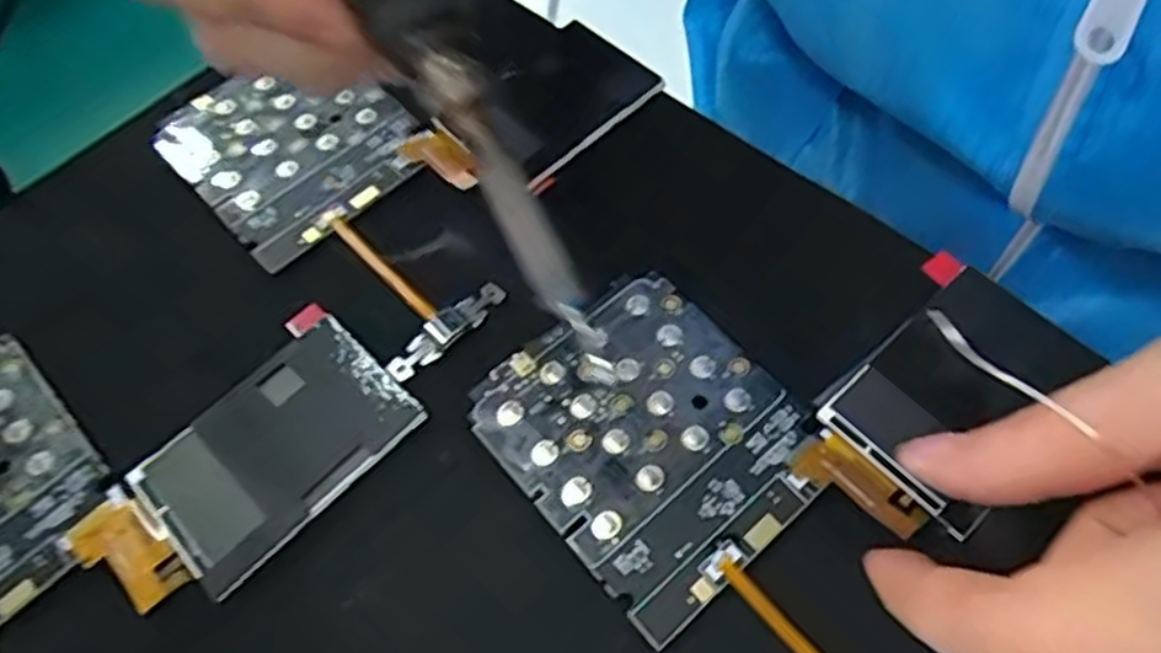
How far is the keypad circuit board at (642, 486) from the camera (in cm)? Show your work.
Endpoints: (511, 355), (714, 601)
Real size ≈ 7.7 cm
Apparent size = √((714 - 511)² + (601 - 355)²) = 319 px
Focal length ≈ 870 px
Depth = focal length × real size / apparent size = 870 × 7.7 / 319 = 21.0 cm
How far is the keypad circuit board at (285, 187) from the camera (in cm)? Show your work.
Endpoints: (222, 225), (396, 98)
Real size ≈ 6.6 cm
Apparent size = √((396 - 222)² + (225 - 98)²) = 215 px
Depth = focal length × real size / apparent size = 870 × 6.6 / 215 = 26.7 cm
